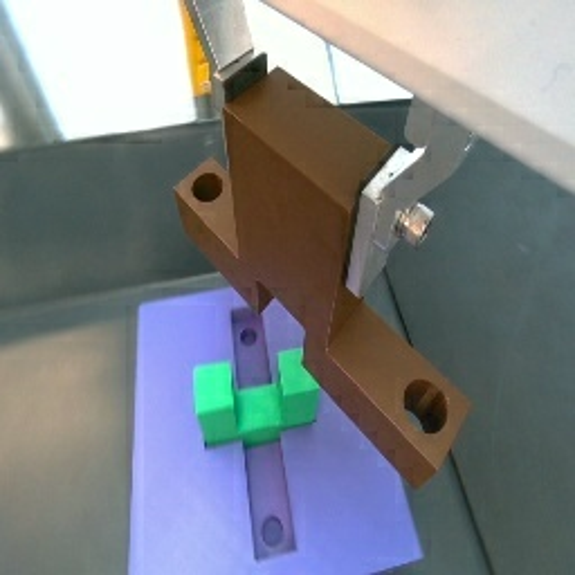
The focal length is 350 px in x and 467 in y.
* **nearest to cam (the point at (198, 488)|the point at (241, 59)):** point at (241, 59)
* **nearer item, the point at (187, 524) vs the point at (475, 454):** point at (187, 524)
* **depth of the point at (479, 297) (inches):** 14.5
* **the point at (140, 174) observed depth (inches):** 15.2
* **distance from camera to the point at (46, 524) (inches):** 12.9
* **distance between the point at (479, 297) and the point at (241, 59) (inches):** 13.2
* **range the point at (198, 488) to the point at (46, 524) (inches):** 6.3
